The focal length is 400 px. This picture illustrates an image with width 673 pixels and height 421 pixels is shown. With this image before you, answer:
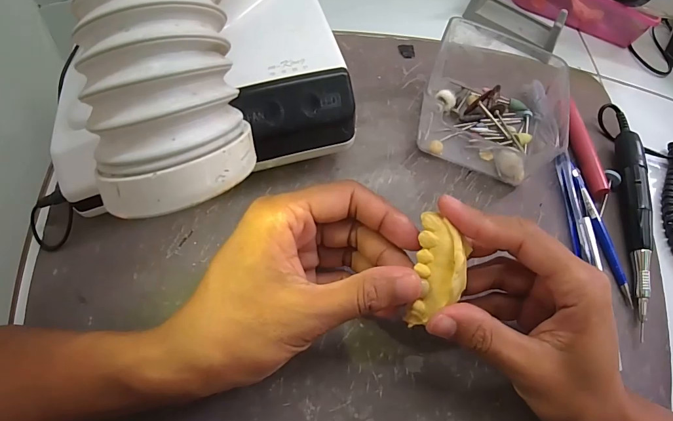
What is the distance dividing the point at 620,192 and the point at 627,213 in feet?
0.070

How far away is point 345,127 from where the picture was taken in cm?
23.9

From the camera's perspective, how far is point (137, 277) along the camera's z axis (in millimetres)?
235

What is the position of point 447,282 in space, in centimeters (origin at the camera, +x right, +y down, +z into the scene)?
(5.0, 3.2, 17.7)

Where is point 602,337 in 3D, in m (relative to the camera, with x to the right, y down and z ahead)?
(0.124, 0.058, 0.151)

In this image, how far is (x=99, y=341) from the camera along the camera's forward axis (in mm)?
164

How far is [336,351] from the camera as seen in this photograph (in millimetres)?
221

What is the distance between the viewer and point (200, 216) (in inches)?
10.04

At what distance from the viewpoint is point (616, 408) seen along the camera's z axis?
150 mm

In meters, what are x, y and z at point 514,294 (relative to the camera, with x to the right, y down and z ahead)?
(0.098, 0.045, 0.203)

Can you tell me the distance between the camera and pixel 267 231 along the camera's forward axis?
0.178m

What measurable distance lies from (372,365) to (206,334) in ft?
0.339

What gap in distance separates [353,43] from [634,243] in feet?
0.923

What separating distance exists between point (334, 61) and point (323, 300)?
5.50 inches

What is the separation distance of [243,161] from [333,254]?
98mm

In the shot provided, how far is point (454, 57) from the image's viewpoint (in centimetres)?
29.8

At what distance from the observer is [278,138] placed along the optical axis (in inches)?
9.06

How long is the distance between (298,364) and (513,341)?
119 millimetres
